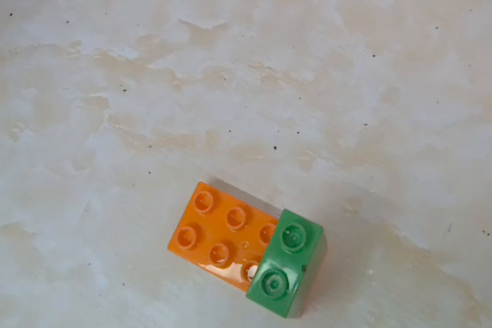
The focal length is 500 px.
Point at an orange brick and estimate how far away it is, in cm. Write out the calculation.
Pixel: (223, 233)
Edges: (206, 270), (240, 201)
Apparent span = √((240 - 206)² + (270 - 201)²) = 77 px
True span ≈ 3.1 cm
Distance = focal length × true span / apparent span = 500 × 3.1 / 77 = 20.1 cm
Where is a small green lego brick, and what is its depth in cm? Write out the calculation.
Pixel: (297, 249)
Edges: (264, 254), (314, 276)
Apparent span = √((314 - 264)² + (276 - 254)²) = 55 px
True span ≈ 2.0 cm
Distance = focal length × true span / apparent span = 500 × 2.0 / 55 = 18.2 cm
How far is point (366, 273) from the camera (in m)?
0.213
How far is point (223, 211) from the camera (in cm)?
21.7
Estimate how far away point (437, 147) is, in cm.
22.5
